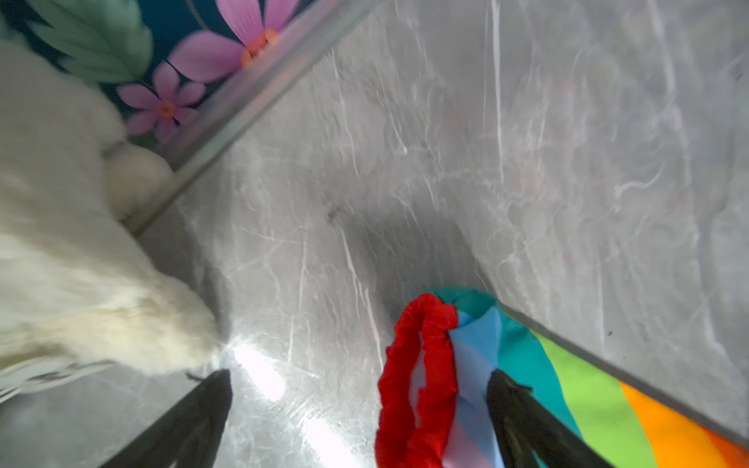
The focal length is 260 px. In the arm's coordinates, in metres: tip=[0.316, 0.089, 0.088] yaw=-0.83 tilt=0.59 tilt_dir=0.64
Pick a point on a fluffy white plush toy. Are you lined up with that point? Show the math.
Fluffy white plush toy: at (61, 242)
Where the gripper would land: (356, 332)
Offset right in the image ~ -0.116 m
Offset up in the image ~ 0.048 m
Image right, in the arm's axes = (cos(yaw), sin(yaw)) = (cos(-0.83), sin(-0.83)) = (0.675, -0.738)
Image up, in the arm's axes = (-sin(yaw), cos(yaw)) = (0.738, 0.675)
Move = offset right * image right + offset up * image up = -0.116 * (0.675, -0.738) + 0.048 * (0.738, 0.675) = (-0.043, 0.118) m
Target = tip + move = (0.316, 0.089) + (-0.043, 0.118) = (0.273, 0.207) m
Length of the move = sqrt((-0.043)**2 + 0.118**2) = 0.126 m
Lined up (within 0.02 m)? 0.126 >= 0.02, so no
